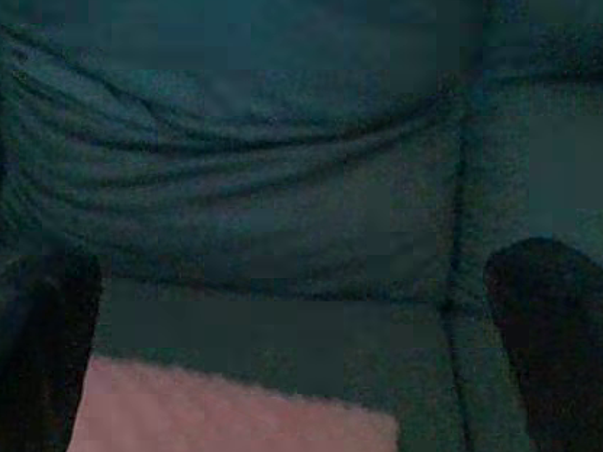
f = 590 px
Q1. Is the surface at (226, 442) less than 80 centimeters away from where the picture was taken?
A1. Yes.

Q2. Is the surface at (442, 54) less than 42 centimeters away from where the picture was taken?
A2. No.

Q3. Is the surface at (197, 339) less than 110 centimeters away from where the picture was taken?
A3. Yes.

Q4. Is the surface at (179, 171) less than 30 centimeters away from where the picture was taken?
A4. No.

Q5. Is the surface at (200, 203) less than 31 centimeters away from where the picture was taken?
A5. No.

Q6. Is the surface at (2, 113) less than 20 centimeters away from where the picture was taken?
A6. No.

